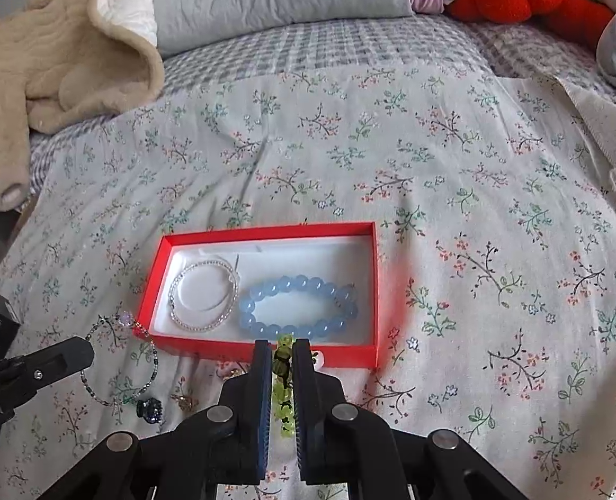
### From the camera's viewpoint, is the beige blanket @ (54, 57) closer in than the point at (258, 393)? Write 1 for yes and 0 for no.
0

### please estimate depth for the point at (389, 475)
5.4 centimetres

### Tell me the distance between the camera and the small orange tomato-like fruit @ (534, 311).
not in view

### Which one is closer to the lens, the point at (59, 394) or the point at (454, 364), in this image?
the point at (454, 364)

